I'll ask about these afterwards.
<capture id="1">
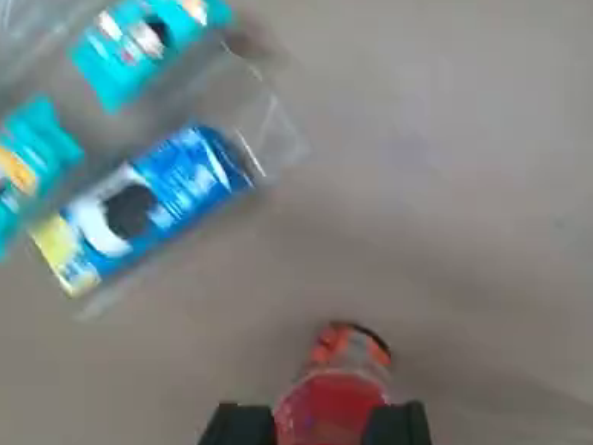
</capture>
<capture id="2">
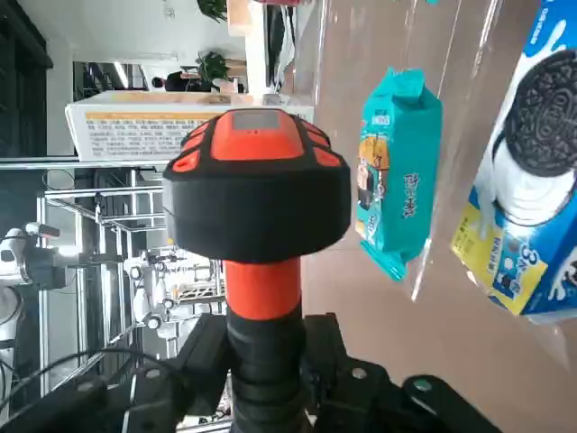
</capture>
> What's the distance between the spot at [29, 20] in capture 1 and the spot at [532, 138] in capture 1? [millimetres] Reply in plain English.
Straight-line distance, the spot at [29, 20] in capture 1 to the spot at [532, 138] in capture 1: 485 millimetres.
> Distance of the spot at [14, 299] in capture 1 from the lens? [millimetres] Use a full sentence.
The z-distance from the camera to the spot at [14, 299] in capture 1 is 636 millimetres.
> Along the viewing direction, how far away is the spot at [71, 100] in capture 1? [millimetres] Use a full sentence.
The spot at [71, 100] in capture 1 appears at a camera distance of 594 millimetres.
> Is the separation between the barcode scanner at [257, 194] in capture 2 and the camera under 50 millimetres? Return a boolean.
False
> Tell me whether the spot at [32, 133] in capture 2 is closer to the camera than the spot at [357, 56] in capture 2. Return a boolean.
False
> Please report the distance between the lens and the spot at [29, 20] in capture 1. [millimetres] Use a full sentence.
Seen from the camera, the spot at [29, 20] in capture 1 lies at a depth of 598 millimetres.
